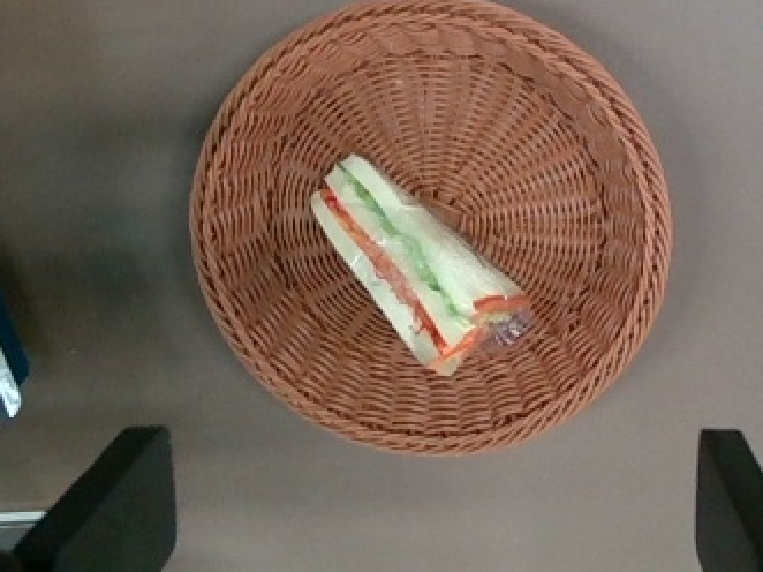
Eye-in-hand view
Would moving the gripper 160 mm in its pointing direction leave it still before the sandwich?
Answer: yes
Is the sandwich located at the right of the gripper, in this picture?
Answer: no
